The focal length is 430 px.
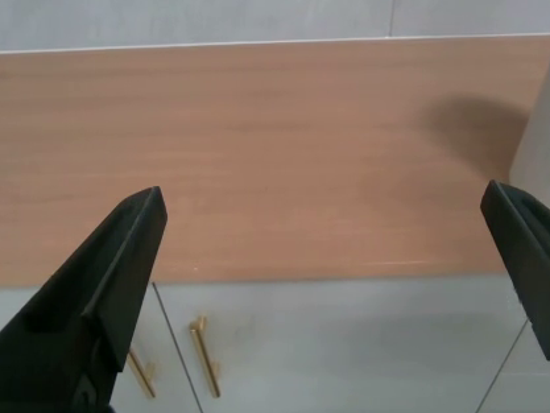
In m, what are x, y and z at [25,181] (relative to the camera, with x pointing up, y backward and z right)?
(0.028, -0.505, -0.285)

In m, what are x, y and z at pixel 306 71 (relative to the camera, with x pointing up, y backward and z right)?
(0.230, -0.742, 0.055)

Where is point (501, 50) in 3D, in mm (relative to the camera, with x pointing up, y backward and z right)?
(292, -793, 426)

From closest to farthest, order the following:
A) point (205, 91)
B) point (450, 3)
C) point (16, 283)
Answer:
point (16, 283) < point (205, 91) < point (450, 3)

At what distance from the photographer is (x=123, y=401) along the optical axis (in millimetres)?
572

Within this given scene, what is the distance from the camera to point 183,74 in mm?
747

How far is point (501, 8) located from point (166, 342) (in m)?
0.843

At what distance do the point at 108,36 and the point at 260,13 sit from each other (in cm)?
29.7

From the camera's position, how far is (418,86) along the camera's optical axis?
682 millimetres

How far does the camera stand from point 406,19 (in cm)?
83.3

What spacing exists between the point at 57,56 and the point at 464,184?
77.4cm

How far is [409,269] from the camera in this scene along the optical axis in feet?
1.244

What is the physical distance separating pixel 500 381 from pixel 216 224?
446mm

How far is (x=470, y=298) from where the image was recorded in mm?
429

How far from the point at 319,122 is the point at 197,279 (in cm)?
30.7

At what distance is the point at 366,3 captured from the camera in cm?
81.4

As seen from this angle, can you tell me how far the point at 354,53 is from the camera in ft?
2.649

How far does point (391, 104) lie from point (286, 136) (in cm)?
17.8

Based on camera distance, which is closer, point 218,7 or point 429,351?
point 429,351

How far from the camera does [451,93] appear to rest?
2.144 feet

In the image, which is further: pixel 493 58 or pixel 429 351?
pixel 493 58

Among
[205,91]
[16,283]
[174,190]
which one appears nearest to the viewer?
[16,283]
